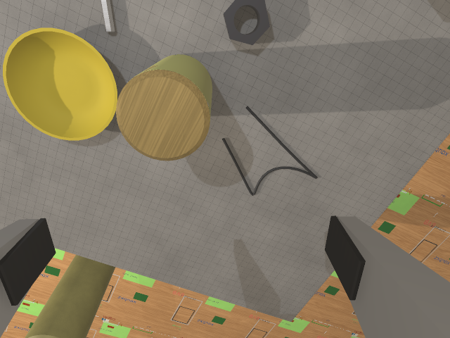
Input: How do I get my jaws over to the nut located at column 260, row 23? Need all three directions. Report lengths in centimeters. Use a full sentence.
Output: Your fingertips get to the nut located at column 260, row 23 if you move the hand 5.0 centimetres right, 7.6 centimetres up and 21.3 centimetres forward.
Input: Distance of the driver bit located at column 107, row 15 from the gripper fingertips? Report lengths in centimeters. Reply in plain English.
Output: Distance from the fingertips to the driver bit located at column 107, row 15: 25.7 centimetres.
Input: What's the lateral misalignment of the can located at column 166, row 108 relative to the jaws? Report lengths in centimeters. Use a full sentence.
Output: The left/right displacement of the can located at column 166, row 108 relative to the tool tip is 2.5 centimetres left.
Input: gripper has to go right for the bowl located at column 60, row 84?
Output: no
Input: How much space is there between your fingertips and the point at column 368, row 0? Report lengths in centimeters. Use a full sentence.
Output: The distance separating the point at column 368, row 0 from the fingertips is 29.6 centimetres.
Input: How far ahead of the fingertips, in the direction they point, is the bowl located at column 60, row 84? Report lengths in centimeters. Use a full sentence.
Output: Counting only the direction the gripper points, the bowl located at column 60, row 84 is ahead of the jaw tips by 23.0 centimetres.
Input: Is the gripper going to be short of the can located at column 166, row 108 even after moving 5 centimetres in the direction it points?
Output: yes
Input: Give the lateral move that would center the gripper on the point at column 237, row 35. Report lengths in centimeters. Use a full sentence.
Output: The left/right displacement of the point at column 237, row 35 relative to the tool tip is 2.9 centimetres right.
